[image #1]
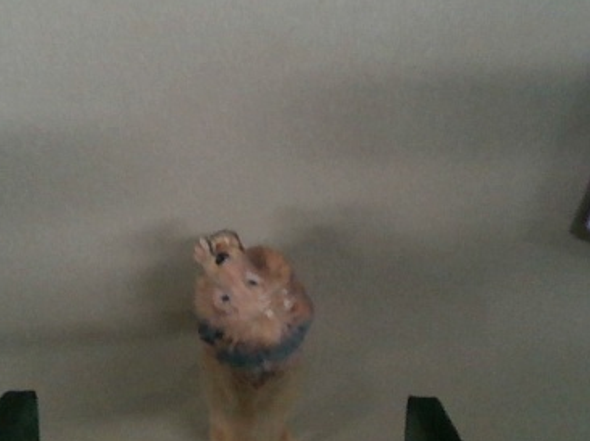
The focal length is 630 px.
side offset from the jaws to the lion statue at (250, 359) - right by 0.7 centimetres
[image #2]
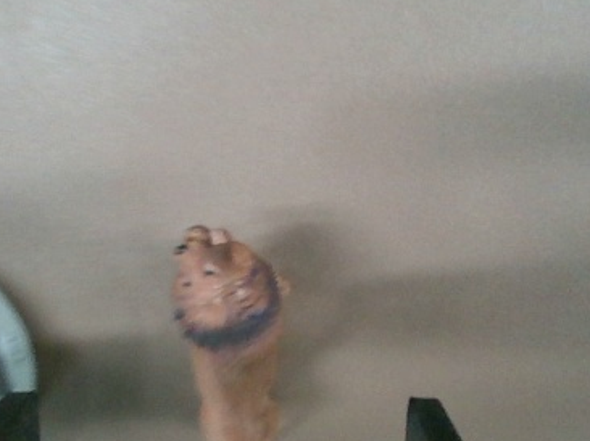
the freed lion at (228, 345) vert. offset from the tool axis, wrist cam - up by 1.2 centimetres
